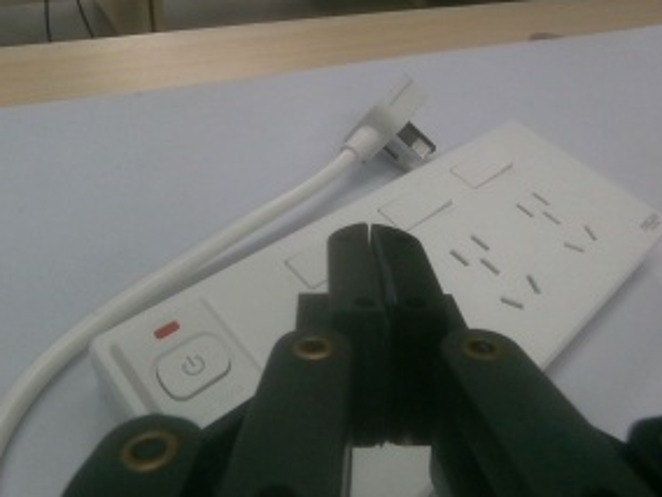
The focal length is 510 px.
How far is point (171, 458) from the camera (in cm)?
5.6
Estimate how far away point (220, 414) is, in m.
0.13
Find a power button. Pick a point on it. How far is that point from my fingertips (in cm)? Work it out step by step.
Where the fingertips would meet: pixel (362, 269), depth ≈ 11.4 cm
Power button: pixel (194, 365), depth ≈ 13.5 cm
Ahead = object depth − fingertip depth = 13.5 − 11.4 = 2.1 cm
Right of the fingertips ≈ -4.3 cm
Down from the fingertips ≈ 2.7 cm
Total distance = √(ahead² + right² + down²) = √(2.1² + (-4.3)² + 2.7²) = 5.5 cm
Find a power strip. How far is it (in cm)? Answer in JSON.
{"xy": [537, 236], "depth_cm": 19.3}
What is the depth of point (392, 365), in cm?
7.6
